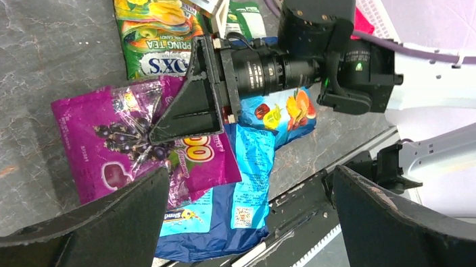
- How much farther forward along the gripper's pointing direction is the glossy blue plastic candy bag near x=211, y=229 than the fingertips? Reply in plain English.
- Looks like 6.4 centimeters.
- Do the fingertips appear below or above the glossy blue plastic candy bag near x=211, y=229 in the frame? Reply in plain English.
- The fingertips appear above the glossy blue plastic candy bag near x=211, y=229 in the frame.
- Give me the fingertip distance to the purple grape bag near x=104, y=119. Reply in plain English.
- It's 20.5 centimeters.
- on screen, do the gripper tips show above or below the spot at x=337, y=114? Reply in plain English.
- The gripper tips appear below the spot at x=337, y=114 in the photo.
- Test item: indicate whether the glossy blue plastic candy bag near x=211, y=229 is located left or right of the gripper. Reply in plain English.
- Pretty sure it's left.
